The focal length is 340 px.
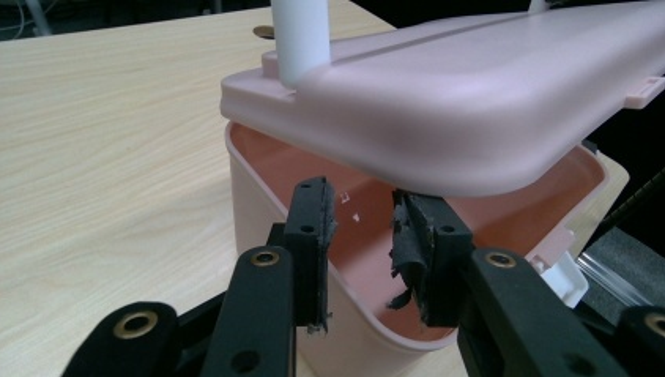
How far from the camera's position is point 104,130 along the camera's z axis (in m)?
0.340

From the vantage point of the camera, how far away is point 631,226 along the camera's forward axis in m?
1.343

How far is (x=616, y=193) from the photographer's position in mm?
429

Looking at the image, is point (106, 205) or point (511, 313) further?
point (106, 205)

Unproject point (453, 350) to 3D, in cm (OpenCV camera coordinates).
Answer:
(9.0, 12.1, 25.4)

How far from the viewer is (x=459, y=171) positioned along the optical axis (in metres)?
0.086

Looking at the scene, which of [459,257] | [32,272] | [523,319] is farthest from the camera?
[32,272]

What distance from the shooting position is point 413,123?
85mm

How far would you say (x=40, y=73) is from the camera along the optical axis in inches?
14.98

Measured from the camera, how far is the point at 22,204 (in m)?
0.272

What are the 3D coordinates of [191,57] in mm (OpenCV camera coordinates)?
(-190, -176, 458)

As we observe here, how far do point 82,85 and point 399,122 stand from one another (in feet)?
1.403

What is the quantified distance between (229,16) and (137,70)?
0.690 ft

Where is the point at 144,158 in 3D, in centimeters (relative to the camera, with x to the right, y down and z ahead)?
(-18.0, -2.9, 32.5)

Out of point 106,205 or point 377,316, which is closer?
point 377,316

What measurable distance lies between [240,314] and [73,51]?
51.1 cm

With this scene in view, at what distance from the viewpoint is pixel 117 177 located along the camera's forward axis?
0.306 meters

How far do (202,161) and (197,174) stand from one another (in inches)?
0.70

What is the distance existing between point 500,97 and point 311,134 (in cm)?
6.3

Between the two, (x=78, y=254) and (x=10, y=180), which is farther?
(x=10, y=180)

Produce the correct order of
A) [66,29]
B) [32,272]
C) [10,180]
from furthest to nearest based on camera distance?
1. [66,29]
2. [10,180]
3. [32,272]

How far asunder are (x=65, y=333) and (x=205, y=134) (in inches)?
8.36

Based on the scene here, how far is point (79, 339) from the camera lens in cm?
21.7
